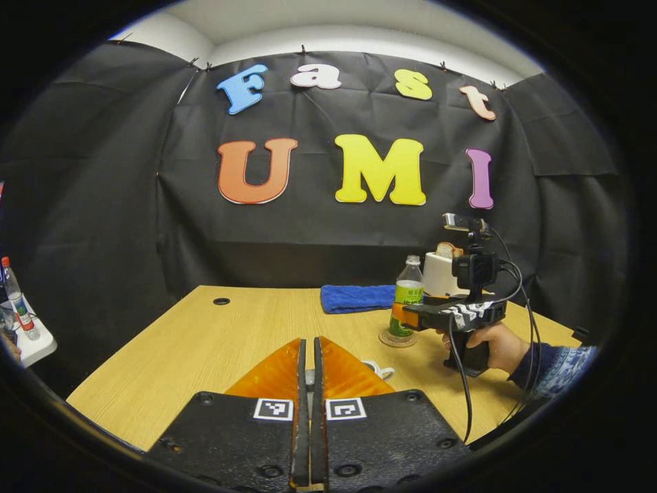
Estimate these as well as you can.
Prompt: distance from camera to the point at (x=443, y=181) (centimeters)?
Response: 73.7cm from the camera.

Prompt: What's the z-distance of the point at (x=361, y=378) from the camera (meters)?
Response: Approximately 0.090m.

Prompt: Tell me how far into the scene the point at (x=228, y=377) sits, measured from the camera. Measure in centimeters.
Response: Estimated at 27.4cm.

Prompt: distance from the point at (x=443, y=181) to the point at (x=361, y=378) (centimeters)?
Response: Best guess: 85.9cm.

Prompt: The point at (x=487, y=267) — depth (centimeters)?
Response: Depth: 24.1cm.

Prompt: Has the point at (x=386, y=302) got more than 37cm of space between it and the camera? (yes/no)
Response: Yes

